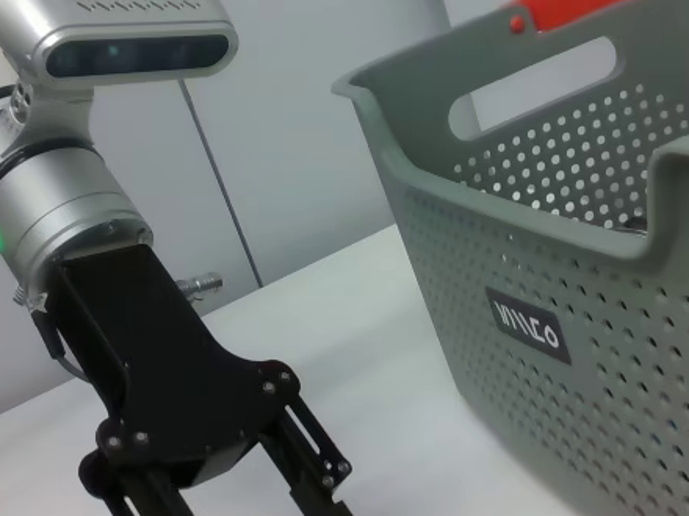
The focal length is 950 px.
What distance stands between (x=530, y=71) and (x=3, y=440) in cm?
53.4

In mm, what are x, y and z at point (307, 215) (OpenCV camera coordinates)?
(-35, -41, 910)

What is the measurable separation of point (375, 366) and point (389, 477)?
0.129 meters

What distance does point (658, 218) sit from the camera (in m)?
0.267

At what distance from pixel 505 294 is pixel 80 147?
191 millimetres

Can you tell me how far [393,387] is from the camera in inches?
23.92

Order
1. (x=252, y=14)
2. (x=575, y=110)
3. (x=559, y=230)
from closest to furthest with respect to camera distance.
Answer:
(x=559, y=230) → (x=575, y=110) → (x=252, y=14)

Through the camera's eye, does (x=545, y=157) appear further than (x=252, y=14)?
No

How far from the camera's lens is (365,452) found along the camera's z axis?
0.552 meters

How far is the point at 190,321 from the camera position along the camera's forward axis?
0.384 m

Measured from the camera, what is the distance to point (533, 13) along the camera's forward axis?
0.547 meters

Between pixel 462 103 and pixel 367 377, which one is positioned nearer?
pixel 367 377

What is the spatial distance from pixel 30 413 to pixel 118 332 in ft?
1.549

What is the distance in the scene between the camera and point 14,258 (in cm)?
38.3

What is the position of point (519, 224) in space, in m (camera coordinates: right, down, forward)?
(0.061, -0.012, 0.336)

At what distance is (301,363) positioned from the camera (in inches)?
26.96

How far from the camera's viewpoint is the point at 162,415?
1.150 feet

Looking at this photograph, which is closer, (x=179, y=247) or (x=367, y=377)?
(x=367, y=377)

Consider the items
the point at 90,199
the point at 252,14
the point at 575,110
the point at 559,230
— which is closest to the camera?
the point at 559,230

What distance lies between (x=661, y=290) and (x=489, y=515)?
21.1 cm

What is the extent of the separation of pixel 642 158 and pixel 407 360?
19.4 centimetres

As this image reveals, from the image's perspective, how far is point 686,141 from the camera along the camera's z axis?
0.794ft

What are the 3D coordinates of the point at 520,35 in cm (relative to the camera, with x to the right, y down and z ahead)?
(10.1, -12.8, 54.7)
